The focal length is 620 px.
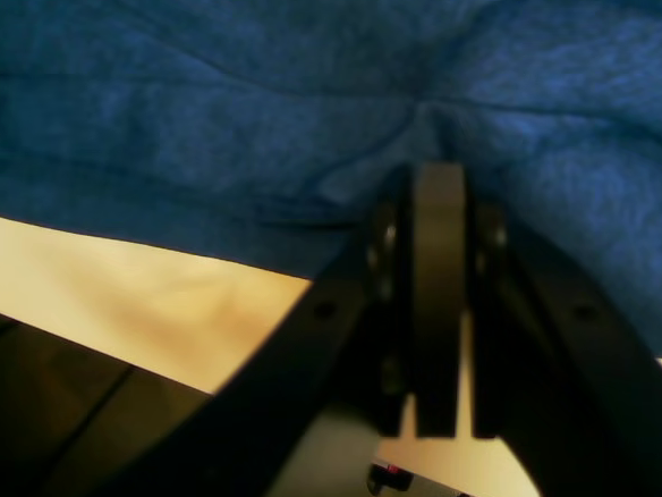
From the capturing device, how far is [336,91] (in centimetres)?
16.7

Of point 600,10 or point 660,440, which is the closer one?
point 660,440

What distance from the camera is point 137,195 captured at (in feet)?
0.626

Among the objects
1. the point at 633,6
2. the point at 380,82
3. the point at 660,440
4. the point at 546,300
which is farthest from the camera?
the point at 380,82

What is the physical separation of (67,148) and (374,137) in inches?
3.60

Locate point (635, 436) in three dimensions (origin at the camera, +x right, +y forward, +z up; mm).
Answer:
(30, 57, -19)

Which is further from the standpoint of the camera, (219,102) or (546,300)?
(219,102)

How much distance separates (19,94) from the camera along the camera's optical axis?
0.196 m

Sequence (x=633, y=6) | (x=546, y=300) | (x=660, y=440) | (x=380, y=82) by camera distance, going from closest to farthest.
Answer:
(x=660, y=440) → (x=546, y=300) → (x=633, y=6) → (x=380, y=82)

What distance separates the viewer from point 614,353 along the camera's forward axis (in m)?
0.070

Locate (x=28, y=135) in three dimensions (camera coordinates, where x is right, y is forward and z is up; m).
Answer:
(-0.084, 0.197, 0.032)

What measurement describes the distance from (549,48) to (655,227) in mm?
50

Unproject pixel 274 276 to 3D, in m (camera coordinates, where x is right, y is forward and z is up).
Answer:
(-0.015, 0.189, -0.008)

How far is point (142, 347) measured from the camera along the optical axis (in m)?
0.209

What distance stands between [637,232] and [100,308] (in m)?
0.162

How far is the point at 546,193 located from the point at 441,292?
5.7 centimetres

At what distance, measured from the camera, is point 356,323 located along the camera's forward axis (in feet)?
0.270

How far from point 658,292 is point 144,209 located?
0.143m

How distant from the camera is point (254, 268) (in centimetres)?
19.1

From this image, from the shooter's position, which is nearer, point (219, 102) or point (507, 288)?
point (507, 288)

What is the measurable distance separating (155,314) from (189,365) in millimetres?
19

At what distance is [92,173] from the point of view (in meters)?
0.194

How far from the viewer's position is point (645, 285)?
0.462 ft
